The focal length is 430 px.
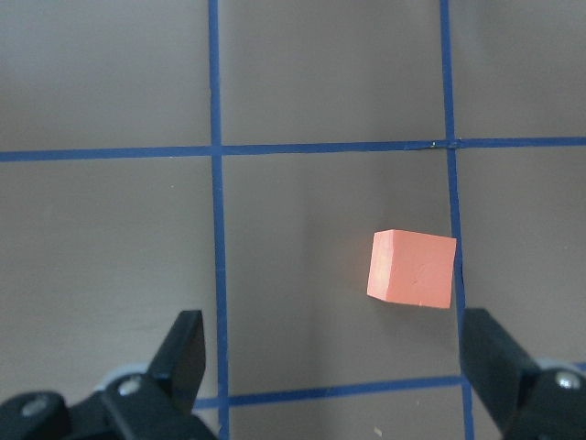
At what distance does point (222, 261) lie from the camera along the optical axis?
0.415 metres

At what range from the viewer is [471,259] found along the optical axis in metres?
0.440

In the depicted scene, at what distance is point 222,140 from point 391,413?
0.315 meters

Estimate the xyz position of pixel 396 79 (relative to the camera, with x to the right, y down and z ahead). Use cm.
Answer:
(10.1, -14.6, 44.8)

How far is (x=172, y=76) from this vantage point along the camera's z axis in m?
0.425

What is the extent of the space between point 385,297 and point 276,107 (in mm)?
214

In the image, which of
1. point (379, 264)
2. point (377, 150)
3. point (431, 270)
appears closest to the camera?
point (431, 270)

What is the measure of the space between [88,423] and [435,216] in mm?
395

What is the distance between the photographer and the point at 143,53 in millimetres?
423

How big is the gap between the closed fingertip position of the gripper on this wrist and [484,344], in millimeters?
54

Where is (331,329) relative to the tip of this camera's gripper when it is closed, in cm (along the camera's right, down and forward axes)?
(1.9, 7.0, 26.1)

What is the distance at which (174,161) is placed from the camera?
41.8 cm

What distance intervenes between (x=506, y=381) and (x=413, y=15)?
1.426 feet

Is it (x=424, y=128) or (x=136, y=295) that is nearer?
(x=136, y=295)

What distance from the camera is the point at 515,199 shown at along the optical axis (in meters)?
0.450

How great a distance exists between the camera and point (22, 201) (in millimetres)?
401

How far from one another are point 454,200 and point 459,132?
0.237 ft

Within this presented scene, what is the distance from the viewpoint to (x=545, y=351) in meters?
0.439

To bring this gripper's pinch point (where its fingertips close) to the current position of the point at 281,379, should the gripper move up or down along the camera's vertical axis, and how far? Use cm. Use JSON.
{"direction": "down", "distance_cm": 11.6}

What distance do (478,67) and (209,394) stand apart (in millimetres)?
432

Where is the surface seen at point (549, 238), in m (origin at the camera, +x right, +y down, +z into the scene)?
(0.263, 0.021, 0.450)

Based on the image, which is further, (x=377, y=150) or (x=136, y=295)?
(x=377, y=150)

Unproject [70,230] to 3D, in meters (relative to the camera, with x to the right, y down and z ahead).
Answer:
(-0.217, 0.011, 0.403)

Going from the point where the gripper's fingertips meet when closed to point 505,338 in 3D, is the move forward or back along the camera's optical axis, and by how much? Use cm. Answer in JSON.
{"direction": "back", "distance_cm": 3.6}

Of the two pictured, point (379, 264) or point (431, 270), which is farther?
point (379, 264)

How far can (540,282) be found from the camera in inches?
17.53

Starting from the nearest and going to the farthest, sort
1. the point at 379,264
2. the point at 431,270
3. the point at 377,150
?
the point at 431,270 < the point at 379,264 < the point at 377,150
